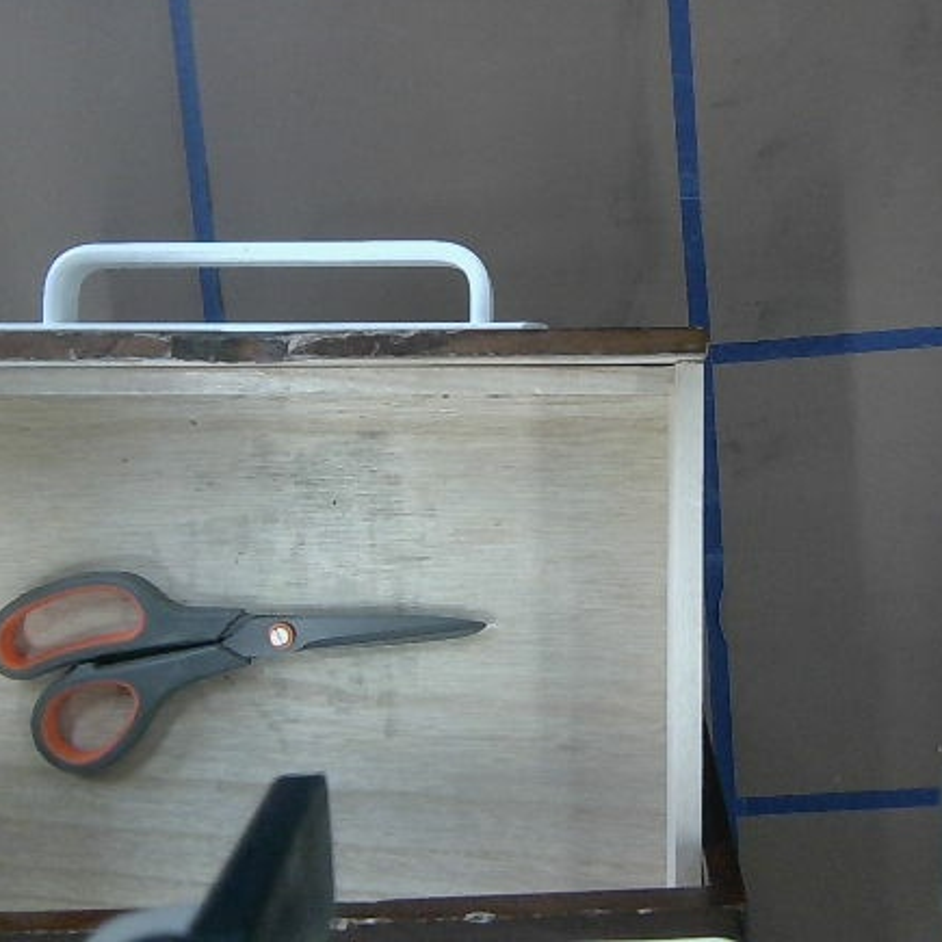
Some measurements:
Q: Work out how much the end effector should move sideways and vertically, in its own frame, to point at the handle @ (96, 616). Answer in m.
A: The sideways and vertical offset from the gripper's axis to the handle @ (96, 616) is 0.197 metres to the left and 0.042 metres down.
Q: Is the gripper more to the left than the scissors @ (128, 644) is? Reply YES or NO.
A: NO
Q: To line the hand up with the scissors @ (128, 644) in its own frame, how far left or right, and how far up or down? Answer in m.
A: Aligning the claw with the scissors @ (128, 644) in the gripper's frame takes 0.181 metres to the left and 0.051 metres down.
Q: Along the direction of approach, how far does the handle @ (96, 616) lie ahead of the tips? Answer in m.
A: To be level with the handle @ (96, 616), the gripper must still advance 0.240 metres.
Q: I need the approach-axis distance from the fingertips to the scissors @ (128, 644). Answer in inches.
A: The approach-axis offset between the TCP and the scissors @ (128, 644) is 9.2 inches.
